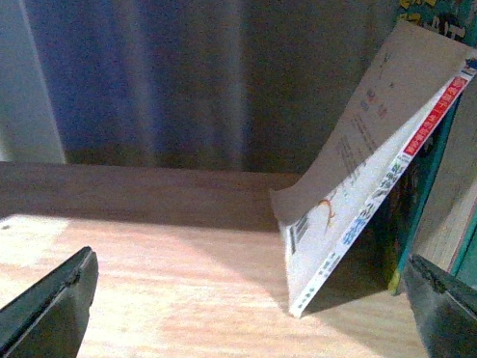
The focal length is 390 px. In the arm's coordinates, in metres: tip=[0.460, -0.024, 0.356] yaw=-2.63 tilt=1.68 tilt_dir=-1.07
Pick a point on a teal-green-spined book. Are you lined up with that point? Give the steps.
Teal-green-spined book: at (442, 4)
Spot straight below the gripper: below the image
Gap right in the image ≈ 0.138 m
Gap up in the image ≈ 0.180 m
Image right, in the arm's axes = (cos(yaw), sin(yaw)) = (cos(-2.63), sin(-2.63)) = (-0.872, -0.490)
Image up, in the arm's axes = (-sin(yaw), cos(yaw)) = (0.490, -0.872)
Move = gap right * image right + gap up * image up = 0.138 * (-0.872, -0.490) + 0.180 * (0.490, -0.872) = (-0.032, -0.225) m
Target = tip + move = (0.460, -0.024) + (-0.032, -0.225) = (0.428, -0.249) m
Length of the move = sqrt((-0.032)^2 + (-0.225)^2) = 0.227 m
Lined up (within 0.02 m)? 0.227 >= 0.02, so no
